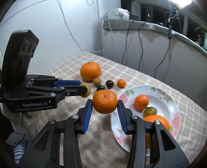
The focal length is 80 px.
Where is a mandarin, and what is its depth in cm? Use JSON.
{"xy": [105, 101], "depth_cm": 10.5}
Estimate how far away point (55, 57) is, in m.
0.356
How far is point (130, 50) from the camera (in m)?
0.450
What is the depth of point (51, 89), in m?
0.093
